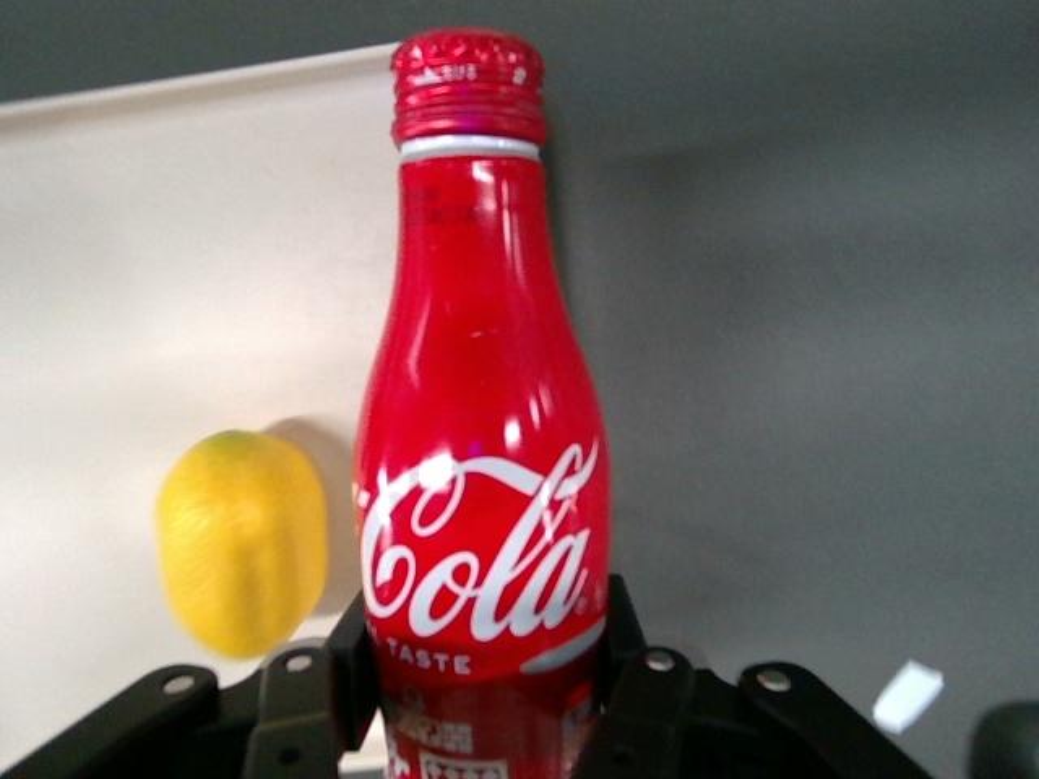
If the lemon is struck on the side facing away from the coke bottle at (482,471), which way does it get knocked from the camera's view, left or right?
Right
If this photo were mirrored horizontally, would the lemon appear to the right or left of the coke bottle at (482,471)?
Right
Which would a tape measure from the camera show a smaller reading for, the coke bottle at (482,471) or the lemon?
The coke bottle
